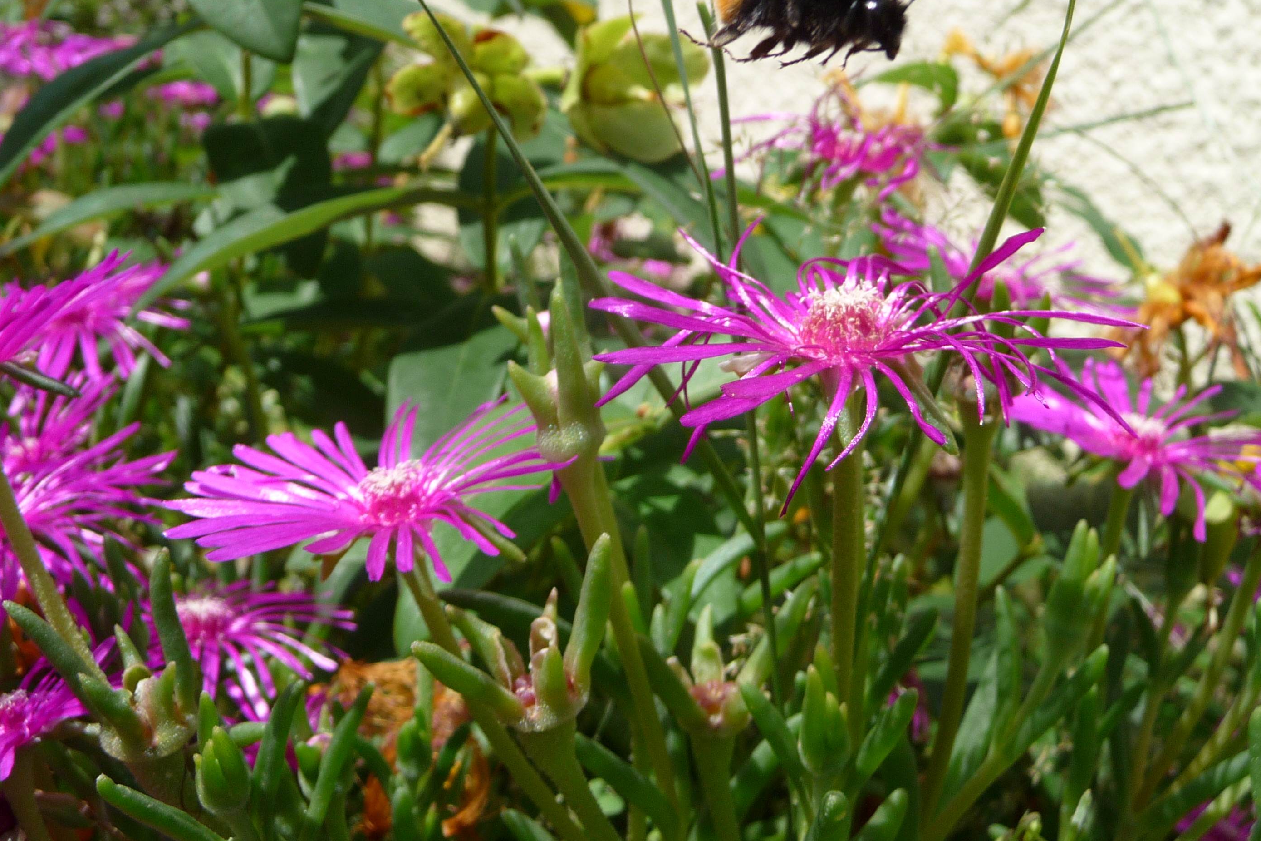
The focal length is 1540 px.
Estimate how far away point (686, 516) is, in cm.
21.2
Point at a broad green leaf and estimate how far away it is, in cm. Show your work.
Pixel: (282, 231)
Edges: (136, 306), (455, 193)
Apparent span = sqrt((455 - 136)^2 + (306 - 193)^2) = 338 px
Physical span ≈ 5.2 cm
Distance from the camera = focal length * physical span / apparent span = 1540 * 5.2 / 338 = 23.7 cm
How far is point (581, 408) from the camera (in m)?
0.133
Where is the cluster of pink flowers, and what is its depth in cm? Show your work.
Pixel: (836, 341)
Edges: (599, 356), (1106, 341)
Apparent span = sqrt((1106 - 599)^2 + (356 - 341)^2) = 507 px
Physical span ≈ 4.4 cm
Distance from the camera = focal length * physical span / apparent span = 1540 * 4.4 / 507 = 13.4 cm
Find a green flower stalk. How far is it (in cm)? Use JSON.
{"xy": [588, 491], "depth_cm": 14.0}
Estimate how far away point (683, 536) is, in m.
0.210
